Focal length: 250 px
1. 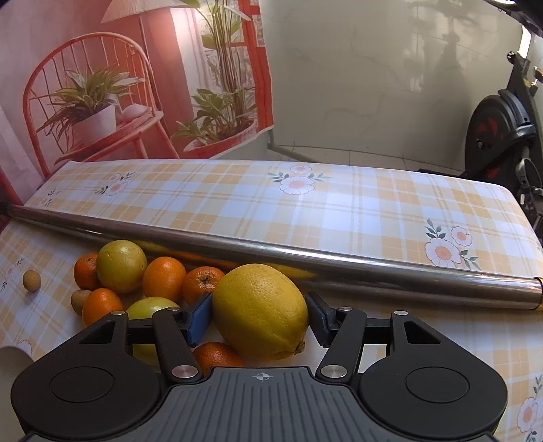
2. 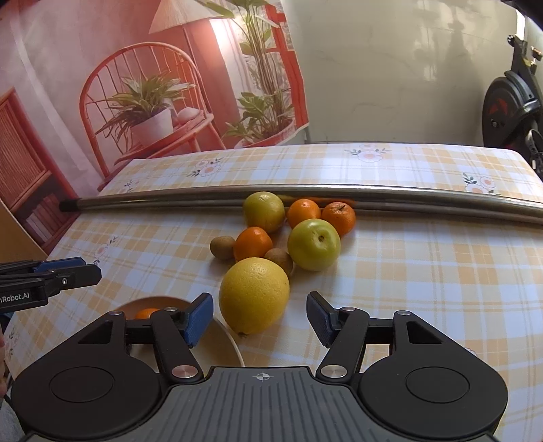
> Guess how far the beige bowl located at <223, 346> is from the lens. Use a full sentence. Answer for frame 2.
The photo places the beige bowl located at <223, 346> at a depth of 19 cm.
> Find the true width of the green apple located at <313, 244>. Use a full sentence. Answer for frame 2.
The width across the green apple located at <313, 244> works out to 5 cm.
